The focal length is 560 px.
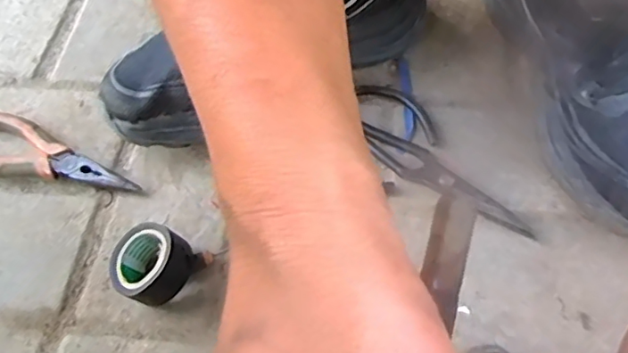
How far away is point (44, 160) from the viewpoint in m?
0.414

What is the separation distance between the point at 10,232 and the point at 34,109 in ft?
0.378

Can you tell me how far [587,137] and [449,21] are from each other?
7.13 inches

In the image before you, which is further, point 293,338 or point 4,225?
point 4,225

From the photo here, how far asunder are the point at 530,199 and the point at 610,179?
0.054 m

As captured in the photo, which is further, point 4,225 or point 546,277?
point 4,225

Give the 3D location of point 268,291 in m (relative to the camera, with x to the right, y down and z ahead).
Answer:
(-0.011, 0.028, 0.135)

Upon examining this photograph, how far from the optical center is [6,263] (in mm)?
388

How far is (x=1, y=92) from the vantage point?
47.9 cm

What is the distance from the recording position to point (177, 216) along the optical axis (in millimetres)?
399

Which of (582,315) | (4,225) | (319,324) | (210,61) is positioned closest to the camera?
(319,324)

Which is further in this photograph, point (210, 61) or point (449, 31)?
point (449, 31)

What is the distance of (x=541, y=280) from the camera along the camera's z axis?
35.6 cm

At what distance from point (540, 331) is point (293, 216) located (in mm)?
262

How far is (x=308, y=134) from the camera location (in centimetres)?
14.1

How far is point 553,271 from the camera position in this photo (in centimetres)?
35.8

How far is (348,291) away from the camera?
13.0 centimetres

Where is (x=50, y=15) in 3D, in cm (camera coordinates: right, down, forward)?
(-24.9, -15.2, 52.7)

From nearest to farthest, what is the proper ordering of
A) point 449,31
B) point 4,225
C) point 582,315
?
1. point 582,315
2. point 4,225
3. point 449,31

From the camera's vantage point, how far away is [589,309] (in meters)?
0.341

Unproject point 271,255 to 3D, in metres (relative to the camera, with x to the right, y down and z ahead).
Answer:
(-0.010, 0.019, 0.137)

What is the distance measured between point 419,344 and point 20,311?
323 mm

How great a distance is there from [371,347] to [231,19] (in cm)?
9.0
